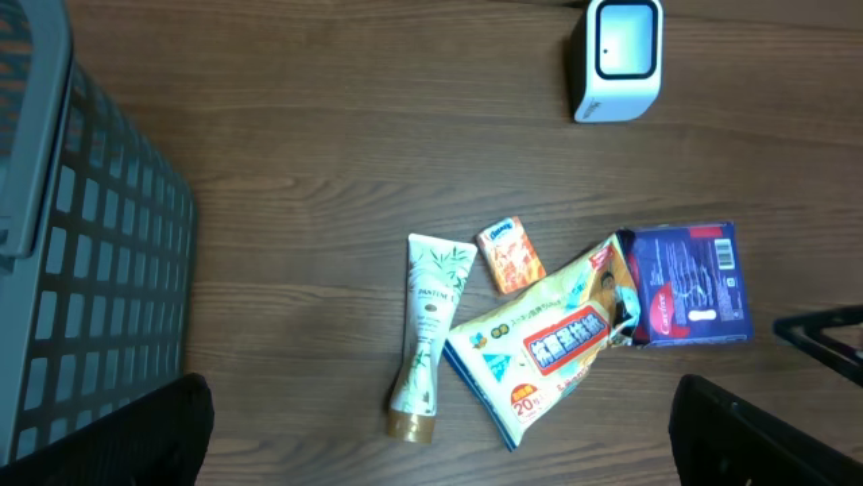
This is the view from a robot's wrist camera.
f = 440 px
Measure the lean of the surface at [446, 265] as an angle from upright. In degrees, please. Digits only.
66
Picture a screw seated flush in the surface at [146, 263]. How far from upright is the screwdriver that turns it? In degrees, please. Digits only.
85
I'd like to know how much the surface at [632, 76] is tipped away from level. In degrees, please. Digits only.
18
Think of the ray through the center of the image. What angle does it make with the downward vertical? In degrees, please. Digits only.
11
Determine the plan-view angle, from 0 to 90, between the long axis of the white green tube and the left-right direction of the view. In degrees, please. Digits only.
80
